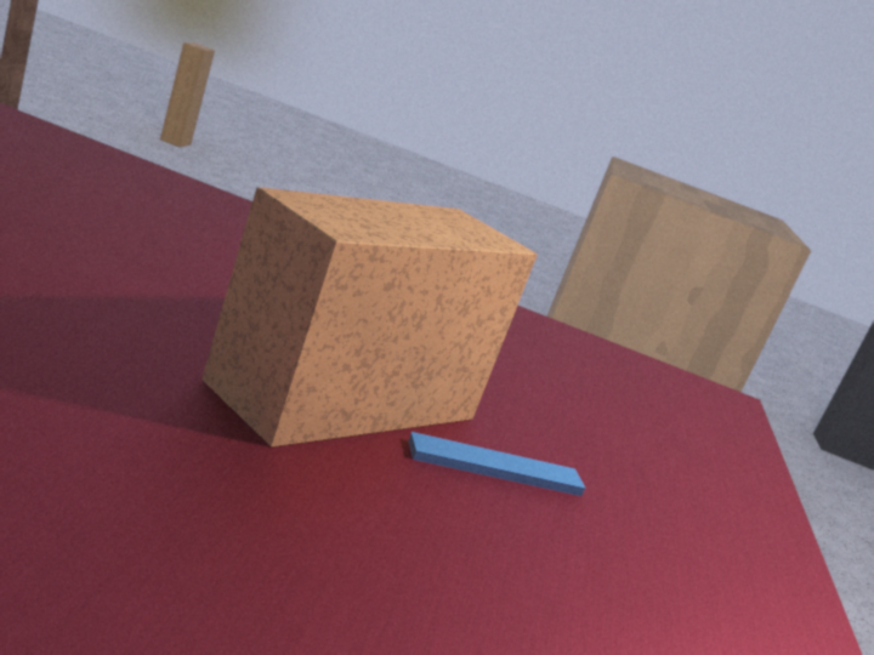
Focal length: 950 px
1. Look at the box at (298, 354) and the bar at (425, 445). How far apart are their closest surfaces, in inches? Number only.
0.5
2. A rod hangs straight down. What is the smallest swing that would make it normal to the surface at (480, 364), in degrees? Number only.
90
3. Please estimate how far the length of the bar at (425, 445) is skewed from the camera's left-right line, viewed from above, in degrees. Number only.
10
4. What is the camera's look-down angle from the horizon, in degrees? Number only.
19
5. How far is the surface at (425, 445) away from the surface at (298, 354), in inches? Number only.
4.3
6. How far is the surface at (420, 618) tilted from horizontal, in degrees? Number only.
0
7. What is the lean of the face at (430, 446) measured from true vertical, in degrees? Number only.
89
